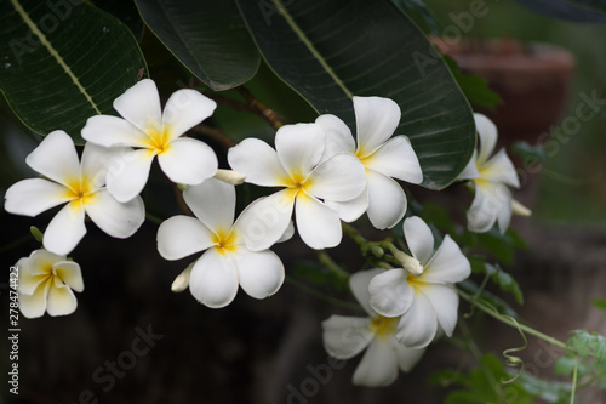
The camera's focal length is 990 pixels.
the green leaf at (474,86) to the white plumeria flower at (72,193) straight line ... 29.4 cm
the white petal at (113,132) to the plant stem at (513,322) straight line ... 26.0 cm
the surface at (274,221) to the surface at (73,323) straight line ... 48.7 cm
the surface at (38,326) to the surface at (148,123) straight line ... 49.5 cm
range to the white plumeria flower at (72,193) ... 50.4 cm
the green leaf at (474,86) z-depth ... 66.8 cm
